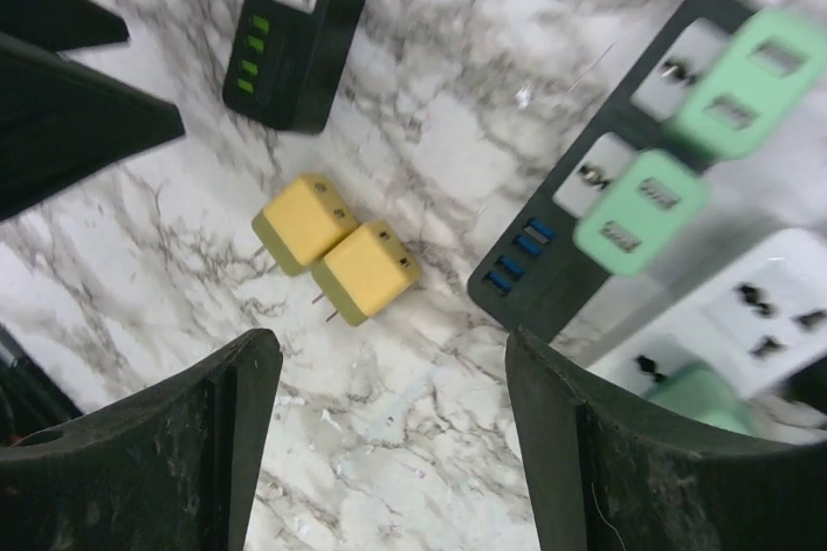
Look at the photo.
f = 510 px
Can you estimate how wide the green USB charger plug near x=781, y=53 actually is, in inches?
1.0 inches

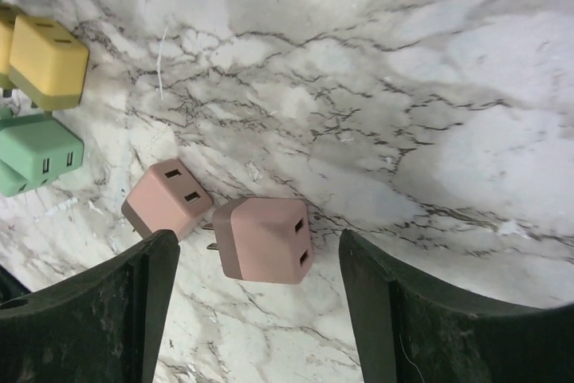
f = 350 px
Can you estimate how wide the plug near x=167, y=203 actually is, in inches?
1.9 inches

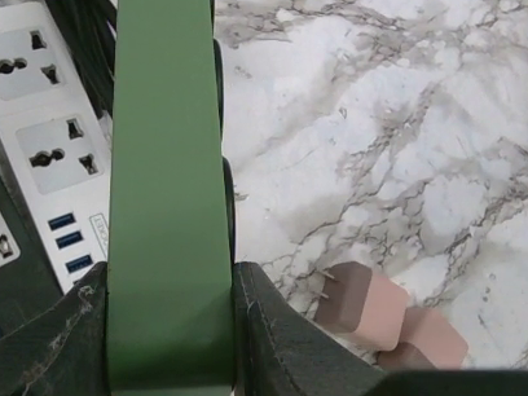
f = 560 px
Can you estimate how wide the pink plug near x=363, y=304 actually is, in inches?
1.9 inches

